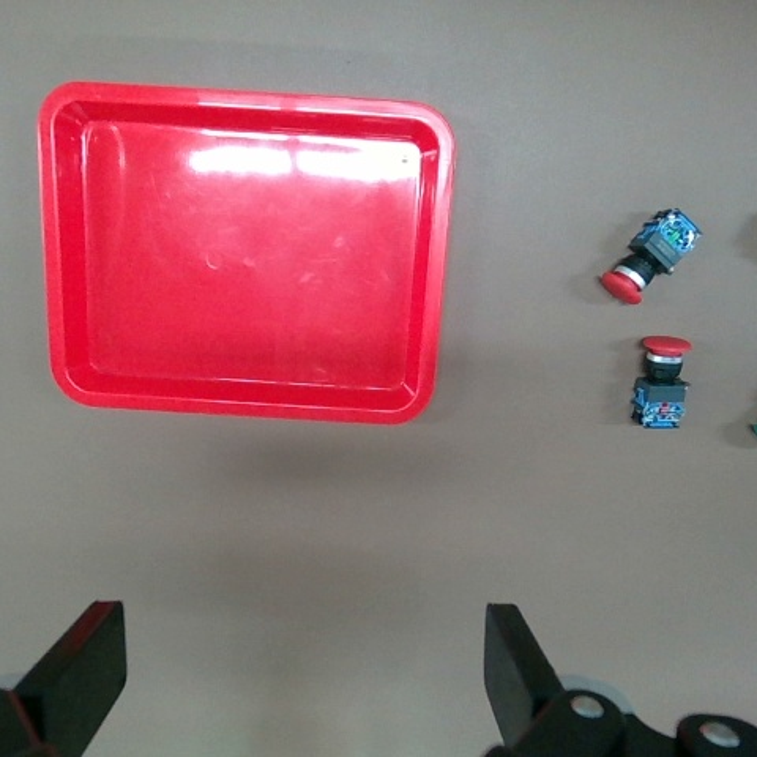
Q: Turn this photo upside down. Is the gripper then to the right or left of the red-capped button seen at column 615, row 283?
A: right
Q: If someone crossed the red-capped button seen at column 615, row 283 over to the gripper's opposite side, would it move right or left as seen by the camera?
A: left
